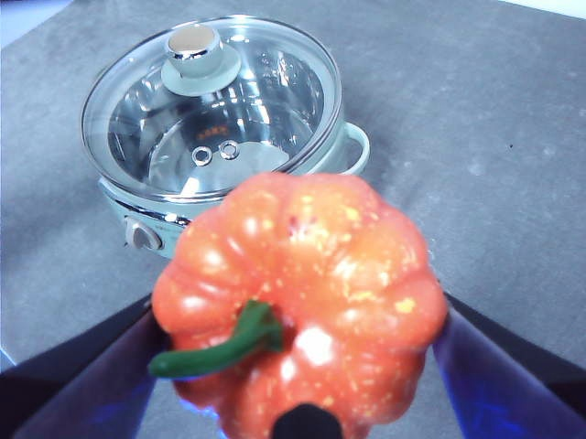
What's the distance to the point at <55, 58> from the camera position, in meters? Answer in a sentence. The point at <55, 58> is at a depth of 0.68 m.
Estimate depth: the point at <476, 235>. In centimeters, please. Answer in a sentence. The point at <476, 235> lies at roughly 43 cm from the camera.
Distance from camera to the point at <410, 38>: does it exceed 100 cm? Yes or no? no
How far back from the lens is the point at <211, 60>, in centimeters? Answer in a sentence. The range from the camera to the point at <211, 60> is 34 cm.
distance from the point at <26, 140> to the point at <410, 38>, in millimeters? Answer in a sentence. The point at <26, 140> and the point at <410, 38> sit about 574 mm from each other.
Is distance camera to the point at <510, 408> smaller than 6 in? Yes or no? yes
